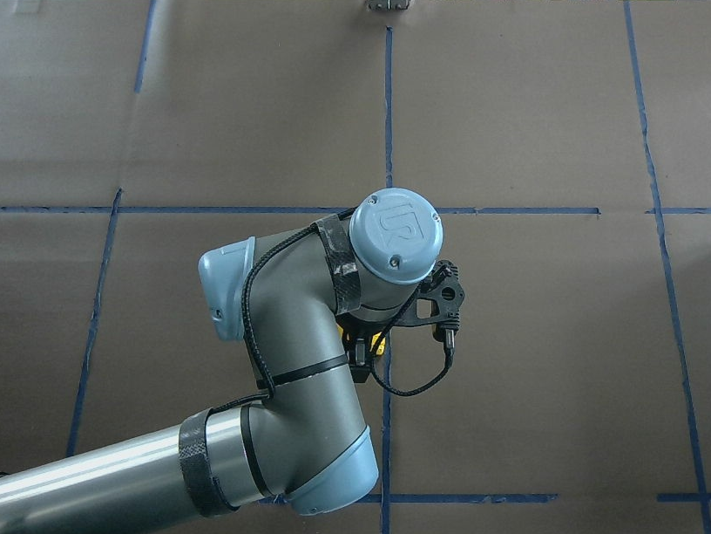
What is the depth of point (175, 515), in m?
0.459
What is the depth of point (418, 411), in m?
0.795
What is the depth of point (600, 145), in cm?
94.2
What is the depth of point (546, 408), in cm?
79.9
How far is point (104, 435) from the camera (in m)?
0.781
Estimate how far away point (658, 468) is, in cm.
77.4
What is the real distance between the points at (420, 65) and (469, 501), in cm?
66.6
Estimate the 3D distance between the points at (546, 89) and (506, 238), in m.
0.273
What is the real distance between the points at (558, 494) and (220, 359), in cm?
47.2
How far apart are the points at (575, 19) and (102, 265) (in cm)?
84.7
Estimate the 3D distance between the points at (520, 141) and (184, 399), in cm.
61.3
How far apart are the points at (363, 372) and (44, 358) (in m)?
0.461
